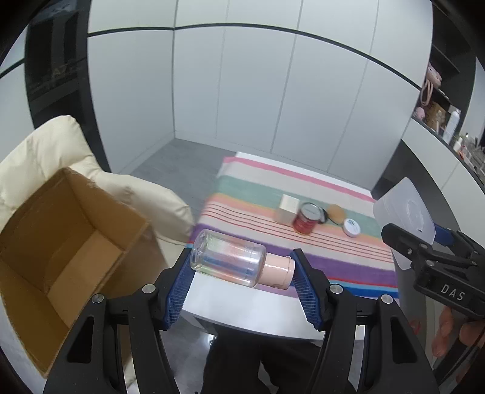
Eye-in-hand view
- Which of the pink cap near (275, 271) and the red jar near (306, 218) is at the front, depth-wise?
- The pink cap
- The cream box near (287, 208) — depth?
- ~42.0cm
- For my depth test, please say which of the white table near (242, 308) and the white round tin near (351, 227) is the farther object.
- The white round tin
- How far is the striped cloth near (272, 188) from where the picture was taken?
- ~54.2cm
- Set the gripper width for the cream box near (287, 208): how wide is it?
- ~4.7cm
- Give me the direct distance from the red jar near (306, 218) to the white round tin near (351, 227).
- ~17.0cm
